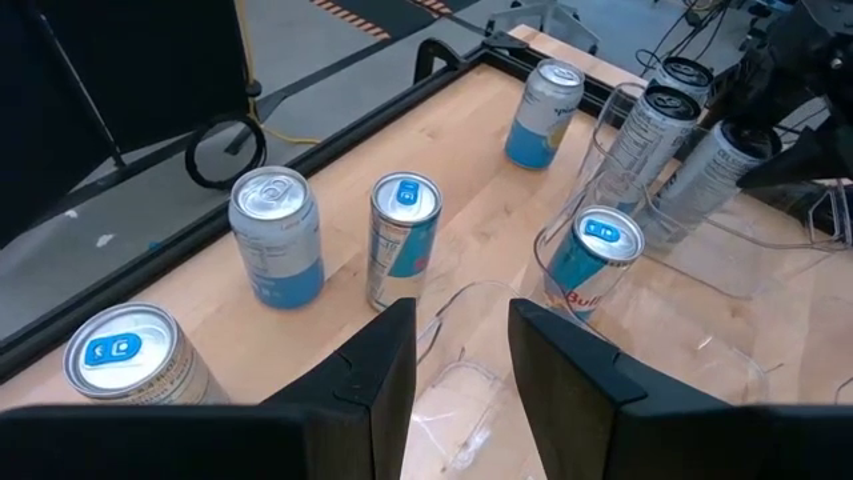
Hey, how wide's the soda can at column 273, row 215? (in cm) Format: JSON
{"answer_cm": 6.1}
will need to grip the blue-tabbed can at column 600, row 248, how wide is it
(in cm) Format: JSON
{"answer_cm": 4.9}
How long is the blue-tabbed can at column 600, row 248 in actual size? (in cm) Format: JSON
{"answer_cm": 8.9}
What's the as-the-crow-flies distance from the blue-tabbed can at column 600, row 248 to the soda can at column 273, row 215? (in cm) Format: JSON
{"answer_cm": 23.1}
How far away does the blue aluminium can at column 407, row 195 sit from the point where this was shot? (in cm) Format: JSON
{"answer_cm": 31.7}
